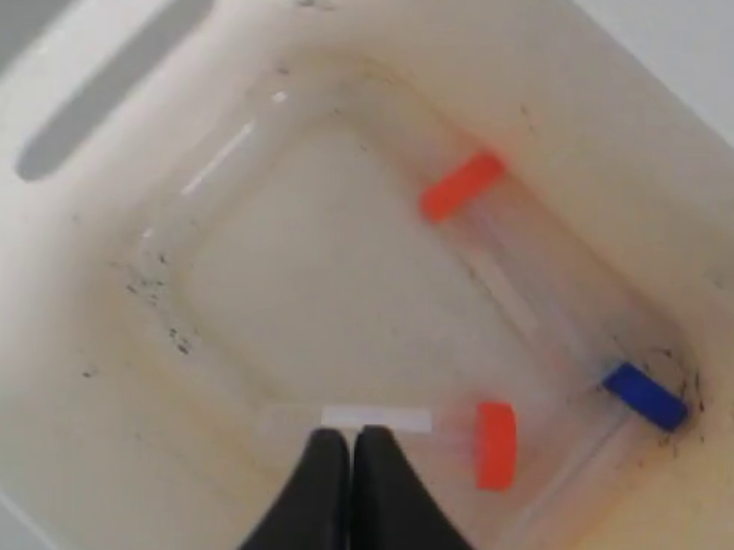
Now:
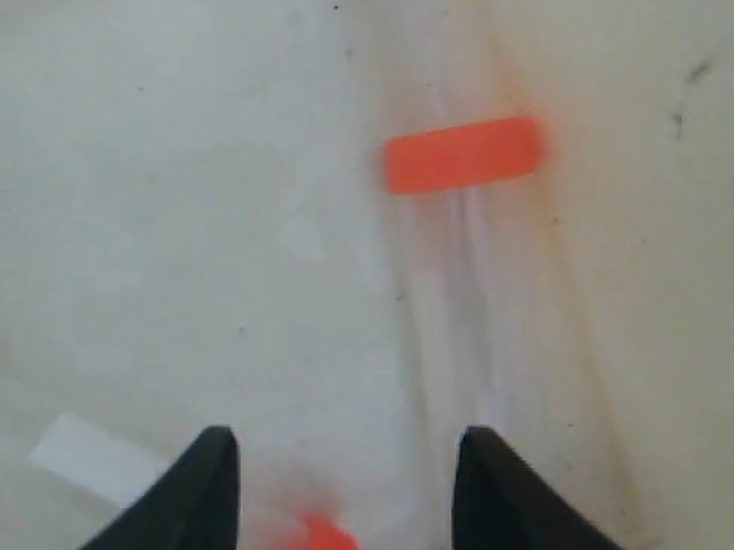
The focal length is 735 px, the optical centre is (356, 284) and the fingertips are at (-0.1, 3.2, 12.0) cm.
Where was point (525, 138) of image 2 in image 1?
[487, 161]
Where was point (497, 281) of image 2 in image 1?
[520, 241]
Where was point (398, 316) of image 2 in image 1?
[475, 285]
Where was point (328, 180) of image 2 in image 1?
[398, 232]
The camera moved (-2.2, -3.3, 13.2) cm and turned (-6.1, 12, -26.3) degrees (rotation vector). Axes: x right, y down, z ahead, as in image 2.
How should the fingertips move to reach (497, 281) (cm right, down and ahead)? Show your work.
In image 1: (520, 241)
Lens distortion: small
Corrected for the turn = (520, 241) rotated by (6.1, -12, 26.3) degrees = (389, 208)
Shift in x = 389 − 497 = -108 px
Pixels from centre = 389 − 356 = 33 px
Depth = (focal length × move right − pixels from centre × move ahead) / shift = (735 × (-2.2) − 33 × 13.2) / (-108) = (-1617 − 435.6) / (-108) = -2052.6 / (-108) = 19.0 cm
Right of the camera = (x − centre x) × depth / focal length = (497 − 356) × 19.0 / 735 = 3.6 cm
Down from the camera = (y − centre y) × depth / focal length = (281 − 284) × 19.0 / 735 = -0.1 cm
From the fingertips = (right, down, depth) − fingertips = (3.6, -0.1, 19.0) − (-0.1, 3.2, 12.0) = (3.7, -3.3, 7.0) cm
Is that point where the fingertips would close? no
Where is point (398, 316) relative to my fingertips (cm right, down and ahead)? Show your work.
In image 1: (475, 285)
Lens distortion: small
Corrected for the turn = (475, 285) rotated by (6.1, -12, 26.3) degrees = (330, 227)
Shift in y = 227 − 316 = -89 px
Pixels from centre = 227 − 284 = -57 px
Depth = (focal length × move down − pixels from centre × move ahead) / shift = (735 × (-3.3) − (-57) × 13.2) / (-89) = (-2425.5 − (-752.4)) / (-89) = -1673.1 / (-89) = 18.8 cm
Right of the camera = (x − centre x) × depth / focal length = (398 − 356) × 18.8 / 735 = 1.1 cm
Down from the camera = (y − centre y) × depth / focal length = (316 − 284) × 18.8 / 735 = 0.8 cm
From the fingertips = (right, down, depth) − fingertips = (1.1, 0.8, 18.8) − (-0.1, 3.2, 12.0) = (1.2, -2.4, 6.8) cm
Is that point where the fingertips would close? no
